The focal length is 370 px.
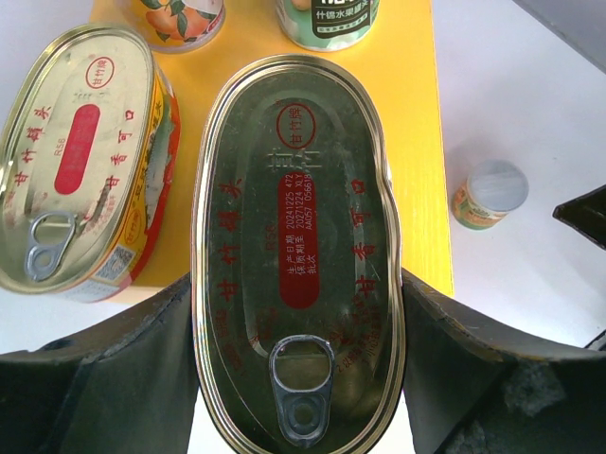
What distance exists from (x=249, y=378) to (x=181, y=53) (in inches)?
8.58

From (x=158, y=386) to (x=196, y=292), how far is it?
3.4 cm

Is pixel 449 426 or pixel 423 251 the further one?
pixel 423 251

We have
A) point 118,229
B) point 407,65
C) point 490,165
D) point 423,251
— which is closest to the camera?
point 118,229

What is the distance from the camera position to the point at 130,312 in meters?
0.096

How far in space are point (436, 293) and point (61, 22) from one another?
1.980 feet

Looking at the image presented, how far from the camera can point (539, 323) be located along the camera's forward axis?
19.71 inches

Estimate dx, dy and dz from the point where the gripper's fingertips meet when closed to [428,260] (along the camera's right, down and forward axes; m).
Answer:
(0.066, -0.001, 0.041)

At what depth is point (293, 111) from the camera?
0.142m

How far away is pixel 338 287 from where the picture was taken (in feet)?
0.407

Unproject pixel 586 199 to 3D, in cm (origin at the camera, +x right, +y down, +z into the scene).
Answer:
(26.4, -2.7, 34.3)

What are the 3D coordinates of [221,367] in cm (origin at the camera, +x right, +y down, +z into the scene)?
(-2.7, 4.4, 11.5)

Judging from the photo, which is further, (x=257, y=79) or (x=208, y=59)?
(x=208, y=59)

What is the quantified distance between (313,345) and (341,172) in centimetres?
6.2

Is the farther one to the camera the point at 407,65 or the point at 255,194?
the point at 407,65

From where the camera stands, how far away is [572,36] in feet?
2.123

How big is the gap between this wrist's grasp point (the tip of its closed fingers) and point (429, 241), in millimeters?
81

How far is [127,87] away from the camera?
0.189m

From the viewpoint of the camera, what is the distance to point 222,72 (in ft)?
0.777

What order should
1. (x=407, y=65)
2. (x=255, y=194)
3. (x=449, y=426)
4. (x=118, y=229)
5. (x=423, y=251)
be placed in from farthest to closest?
(x=407, y=65), (x=423, y=251), (x=118, y=229), (x=255, y=194), (x=449, y=426)

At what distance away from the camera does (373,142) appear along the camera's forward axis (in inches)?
5.44

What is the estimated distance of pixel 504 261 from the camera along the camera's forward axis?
20.82 inches

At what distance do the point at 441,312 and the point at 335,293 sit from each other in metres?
0.039

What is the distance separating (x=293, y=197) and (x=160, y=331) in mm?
63

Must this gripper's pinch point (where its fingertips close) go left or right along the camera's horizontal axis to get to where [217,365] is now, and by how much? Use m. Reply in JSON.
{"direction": "left", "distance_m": 0.025}

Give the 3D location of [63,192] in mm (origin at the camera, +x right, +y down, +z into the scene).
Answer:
(-116, -17, 174)

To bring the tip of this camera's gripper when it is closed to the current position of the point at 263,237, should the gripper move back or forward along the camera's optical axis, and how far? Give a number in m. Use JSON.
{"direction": "back", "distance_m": 0.022}
